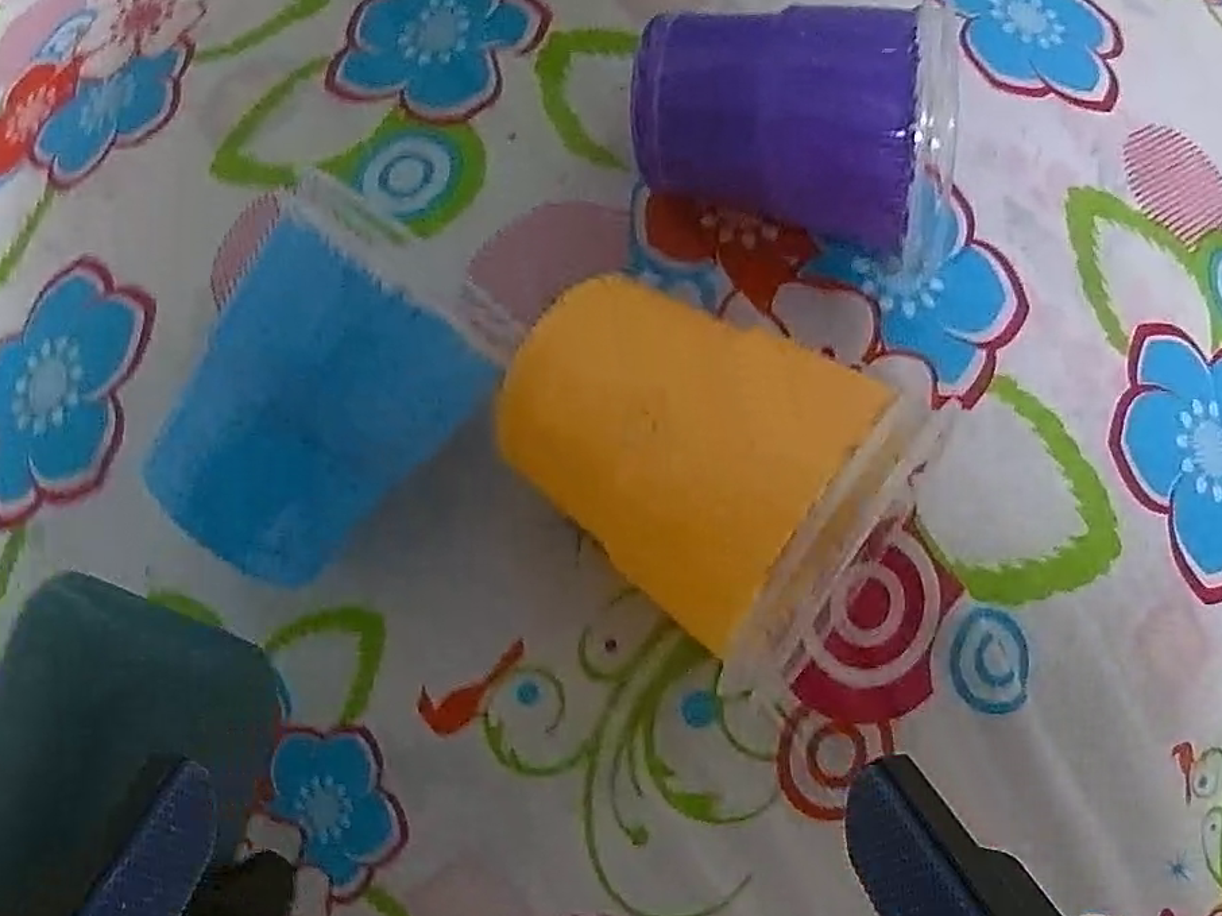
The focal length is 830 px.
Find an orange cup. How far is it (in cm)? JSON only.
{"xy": [696, 476], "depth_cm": 14.7}
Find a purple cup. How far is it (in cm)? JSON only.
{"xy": [784, 132], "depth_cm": 17.4}
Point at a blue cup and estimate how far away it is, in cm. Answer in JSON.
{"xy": [321, 409], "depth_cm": 16.9}
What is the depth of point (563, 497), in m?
0.180
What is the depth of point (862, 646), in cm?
19.6
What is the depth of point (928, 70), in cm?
15.2
